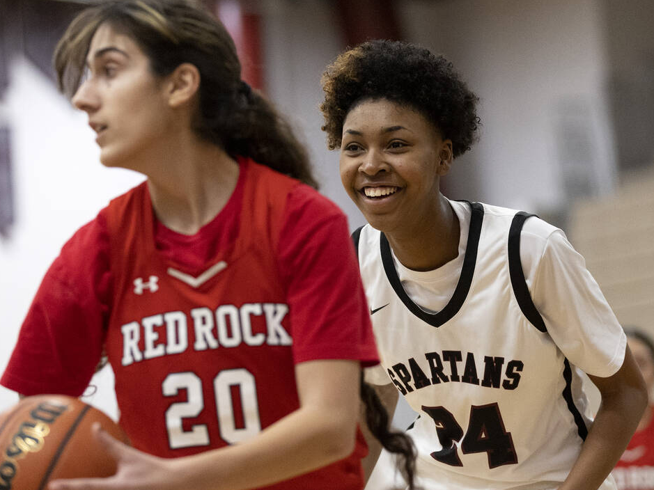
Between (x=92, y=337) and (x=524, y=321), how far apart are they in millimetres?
1061

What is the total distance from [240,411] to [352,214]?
26.3 ft

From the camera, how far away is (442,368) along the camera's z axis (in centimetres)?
275

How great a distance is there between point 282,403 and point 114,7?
869 mm

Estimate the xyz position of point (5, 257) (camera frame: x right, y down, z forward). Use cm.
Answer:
(-316, 13, 1063)

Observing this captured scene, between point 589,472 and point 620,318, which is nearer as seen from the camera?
point 589,472

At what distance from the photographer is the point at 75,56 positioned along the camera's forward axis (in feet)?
7.31

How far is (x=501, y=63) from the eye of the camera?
14.5 m

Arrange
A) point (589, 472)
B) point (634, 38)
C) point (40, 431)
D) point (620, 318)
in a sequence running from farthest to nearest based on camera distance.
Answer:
1. point (634, 38)
2. point (620, 318)
3. point (589, 472)
4. point (40, 431)

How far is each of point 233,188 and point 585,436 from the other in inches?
46.7

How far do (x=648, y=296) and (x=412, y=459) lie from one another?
7939mm

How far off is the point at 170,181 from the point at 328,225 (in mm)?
365

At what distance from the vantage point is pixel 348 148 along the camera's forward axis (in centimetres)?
273

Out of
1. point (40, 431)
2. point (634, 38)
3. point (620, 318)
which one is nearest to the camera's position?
point (40, 431)

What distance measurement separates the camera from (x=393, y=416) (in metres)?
3.09

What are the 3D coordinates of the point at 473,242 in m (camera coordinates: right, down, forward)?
(0.37, -0.01, 2.73)

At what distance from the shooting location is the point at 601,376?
2.67m

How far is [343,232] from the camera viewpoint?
2.06 metres

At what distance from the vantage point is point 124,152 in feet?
6.91

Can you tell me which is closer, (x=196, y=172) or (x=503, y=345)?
(x=196, y=172)

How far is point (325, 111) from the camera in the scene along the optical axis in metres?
2.91

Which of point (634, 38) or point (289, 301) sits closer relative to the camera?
point (289, 301)

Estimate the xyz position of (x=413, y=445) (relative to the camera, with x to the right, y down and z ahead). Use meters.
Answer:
(0.22, 0.50, 2.72)
